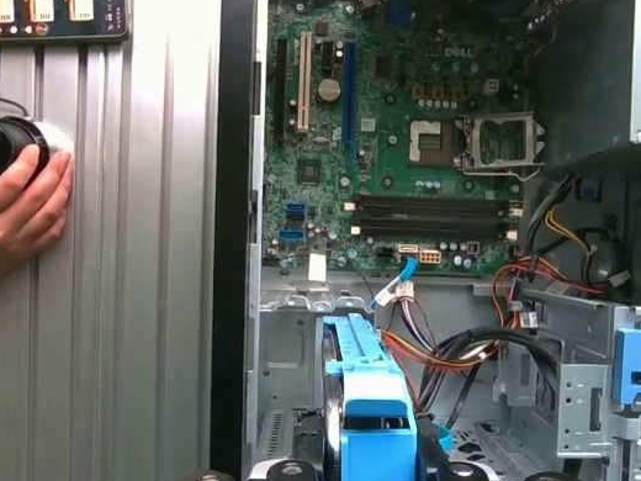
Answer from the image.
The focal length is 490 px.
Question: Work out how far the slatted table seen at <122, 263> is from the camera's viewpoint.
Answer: The slatted table seen at <122, 263> has a depth from the camera of 18.1 inches.

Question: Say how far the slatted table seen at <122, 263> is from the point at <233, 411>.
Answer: The straight-line distance between the slatted table seen at <122, 263> and the point at <233, 411> is 9.2 inches.

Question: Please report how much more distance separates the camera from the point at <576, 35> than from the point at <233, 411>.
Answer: Depth-wise, the point at <576, 35> exceeds the point at <233, 411> by 3.6 inches.

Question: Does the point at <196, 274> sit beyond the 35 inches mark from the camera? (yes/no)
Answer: No.

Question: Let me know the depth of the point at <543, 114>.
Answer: The point at <543, 114> has a depth from the camera of 16.9 inches.

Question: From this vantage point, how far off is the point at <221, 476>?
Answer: From the viewpoint of this photo, the point at <221, 476> is 4.2 inches away.

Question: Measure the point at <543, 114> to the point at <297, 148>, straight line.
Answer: The real-world distance between the point at <543, 114> and the point at <297, 148> is approximately 8.7 inches.

